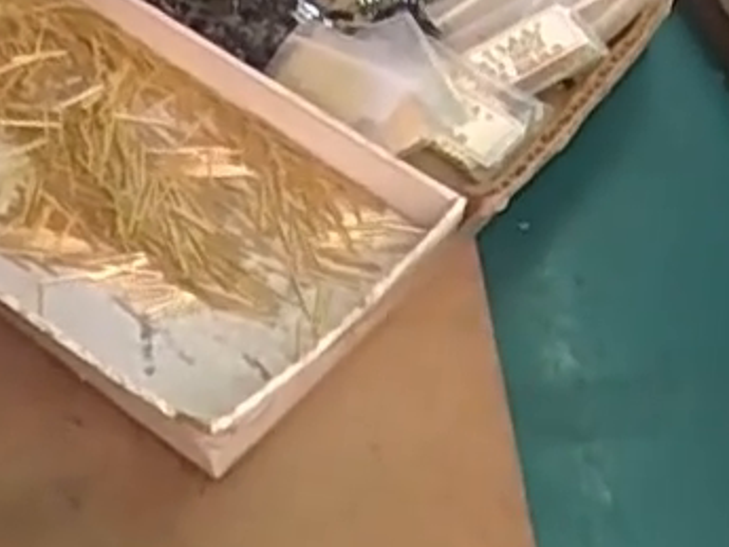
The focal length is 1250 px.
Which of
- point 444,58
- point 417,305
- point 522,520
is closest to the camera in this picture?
point 522,520

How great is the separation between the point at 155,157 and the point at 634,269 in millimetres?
133

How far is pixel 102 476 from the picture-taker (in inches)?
11.68

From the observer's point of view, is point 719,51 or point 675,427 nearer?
point 675,427

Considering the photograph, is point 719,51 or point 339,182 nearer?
point 339,182

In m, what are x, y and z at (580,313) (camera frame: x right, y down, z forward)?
(0.056, 0.010, 0.322)

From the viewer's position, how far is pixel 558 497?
0.962 feet

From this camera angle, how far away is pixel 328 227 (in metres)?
0.330

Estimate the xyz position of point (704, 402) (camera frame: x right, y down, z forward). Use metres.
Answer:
(0.085, 0.032, 0.309)

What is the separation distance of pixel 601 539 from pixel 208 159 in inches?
5.67

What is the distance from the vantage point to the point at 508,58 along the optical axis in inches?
13.84

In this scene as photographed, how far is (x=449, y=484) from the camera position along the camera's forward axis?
0.956 ft

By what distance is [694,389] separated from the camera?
1.018 ft

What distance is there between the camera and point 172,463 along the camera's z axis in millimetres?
294

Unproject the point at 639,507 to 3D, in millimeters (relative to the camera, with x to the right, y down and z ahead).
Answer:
(64, 55, 292)

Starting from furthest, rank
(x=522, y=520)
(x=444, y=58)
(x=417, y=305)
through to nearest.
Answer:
1. (x=444, y=58)
2. (x=417, y=305)
3. (x=522, y=520)

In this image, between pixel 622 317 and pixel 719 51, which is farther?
pixel 719 51

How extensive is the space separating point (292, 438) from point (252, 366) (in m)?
0.021

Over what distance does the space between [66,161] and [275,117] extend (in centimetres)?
5.7

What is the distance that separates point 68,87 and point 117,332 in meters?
0.086

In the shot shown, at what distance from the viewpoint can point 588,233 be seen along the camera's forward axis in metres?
0.338

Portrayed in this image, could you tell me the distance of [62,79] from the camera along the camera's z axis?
36.0 cm

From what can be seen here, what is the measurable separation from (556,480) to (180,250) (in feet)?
0.362
